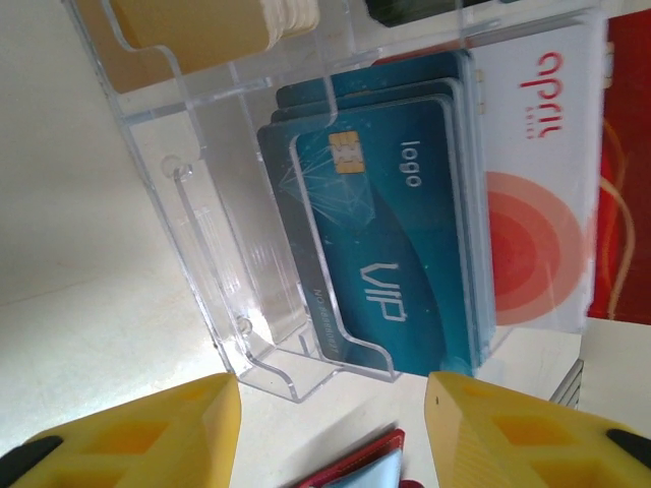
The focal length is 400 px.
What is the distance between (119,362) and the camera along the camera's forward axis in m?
0.12

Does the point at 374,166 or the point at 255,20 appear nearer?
the point at 255,20

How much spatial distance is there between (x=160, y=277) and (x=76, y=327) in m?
0.03

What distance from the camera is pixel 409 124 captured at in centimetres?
9.6

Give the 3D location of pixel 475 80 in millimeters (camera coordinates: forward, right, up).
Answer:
(97, 36, 40)

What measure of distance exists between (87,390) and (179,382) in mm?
29

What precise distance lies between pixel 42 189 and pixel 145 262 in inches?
1.33

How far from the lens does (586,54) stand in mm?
90

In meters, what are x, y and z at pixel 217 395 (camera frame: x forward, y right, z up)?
(0.078, -0.021, -0.030)

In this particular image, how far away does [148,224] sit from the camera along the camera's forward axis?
0.12m

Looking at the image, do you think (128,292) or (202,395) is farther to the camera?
(128,292)

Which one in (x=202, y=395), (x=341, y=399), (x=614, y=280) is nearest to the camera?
(x=202, y=395)

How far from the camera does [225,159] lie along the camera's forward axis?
13.7 centimetres

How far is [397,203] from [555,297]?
0.06m

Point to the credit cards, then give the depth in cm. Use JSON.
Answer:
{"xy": [387, 234], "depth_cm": 11.4}

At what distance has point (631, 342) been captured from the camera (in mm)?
601

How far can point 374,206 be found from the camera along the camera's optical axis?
111mm

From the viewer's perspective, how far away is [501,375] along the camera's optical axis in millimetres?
370
